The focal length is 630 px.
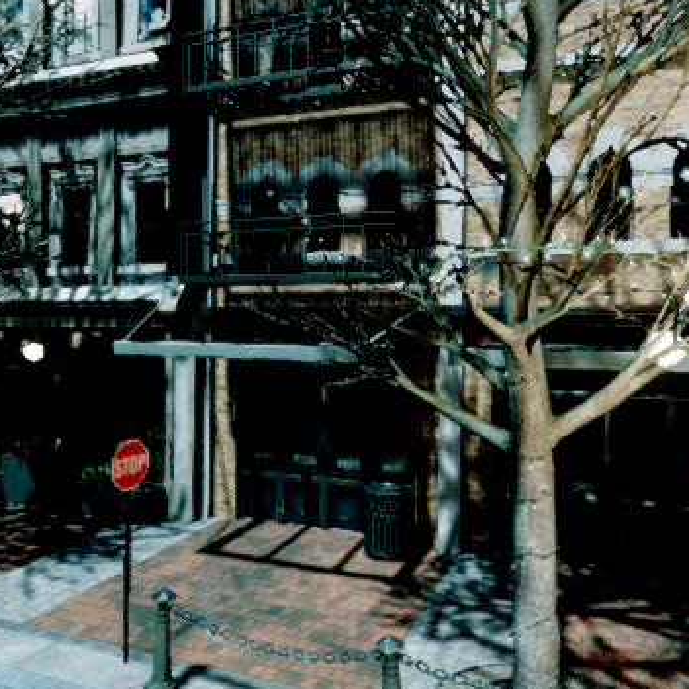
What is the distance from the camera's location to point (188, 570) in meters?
8.02

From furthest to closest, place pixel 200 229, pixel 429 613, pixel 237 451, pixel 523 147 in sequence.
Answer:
pixel 237 451 > pixel 200 229 > pixel 429 613 > pixel 523 147

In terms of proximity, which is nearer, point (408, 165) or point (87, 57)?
point (408, 165)

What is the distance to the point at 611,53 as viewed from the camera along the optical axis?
3.52 meters

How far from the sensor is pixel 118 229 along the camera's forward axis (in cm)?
1061

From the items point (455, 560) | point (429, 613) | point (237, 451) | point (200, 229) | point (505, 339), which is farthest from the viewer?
point (237, 451)

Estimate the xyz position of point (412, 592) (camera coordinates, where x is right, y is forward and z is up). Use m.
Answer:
(0.79, 7.50, -2.91)

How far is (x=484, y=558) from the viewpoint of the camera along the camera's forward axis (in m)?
8.56

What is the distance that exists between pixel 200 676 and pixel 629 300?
6.51 metres

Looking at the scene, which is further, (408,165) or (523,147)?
(408,165)

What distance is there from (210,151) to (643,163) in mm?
6326

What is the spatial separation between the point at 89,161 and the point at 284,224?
4.00 metres

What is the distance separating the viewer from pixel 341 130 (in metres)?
9.35

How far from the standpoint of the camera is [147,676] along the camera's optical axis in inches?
219

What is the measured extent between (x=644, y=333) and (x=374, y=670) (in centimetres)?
523

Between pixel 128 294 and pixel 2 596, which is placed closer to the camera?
pixel 2 596

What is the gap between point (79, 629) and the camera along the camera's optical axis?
6.42 meters

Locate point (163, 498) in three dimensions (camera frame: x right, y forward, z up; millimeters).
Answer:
(-2886, 9975, -2424)

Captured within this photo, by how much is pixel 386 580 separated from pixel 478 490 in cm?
186

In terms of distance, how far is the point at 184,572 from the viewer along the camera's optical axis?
314 inches

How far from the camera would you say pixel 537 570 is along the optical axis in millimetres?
4753

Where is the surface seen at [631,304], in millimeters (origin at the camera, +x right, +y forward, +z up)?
(3655, 8061, 527)

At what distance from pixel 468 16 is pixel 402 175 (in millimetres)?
5139
